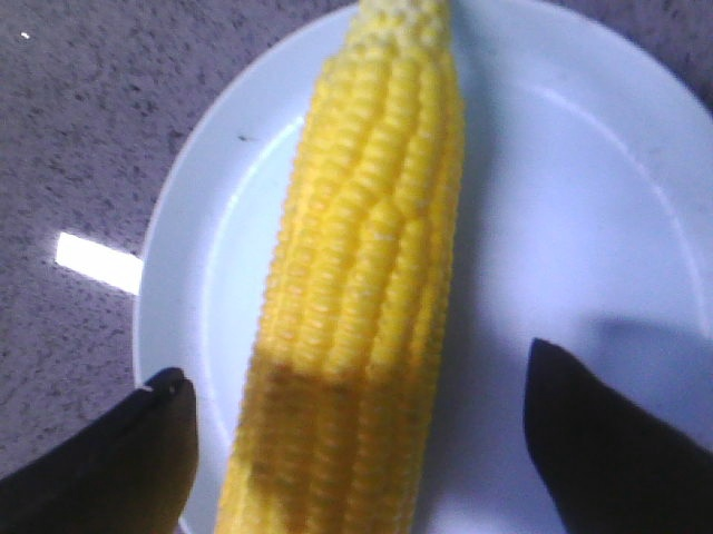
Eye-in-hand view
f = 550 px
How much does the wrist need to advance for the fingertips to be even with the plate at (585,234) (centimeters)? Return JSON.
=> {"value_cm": 3.2}
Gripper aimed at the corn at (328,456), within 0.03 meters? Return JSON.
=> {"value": true}
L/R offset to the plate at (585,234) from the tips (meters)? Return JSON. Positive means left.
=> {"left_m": -0.054}
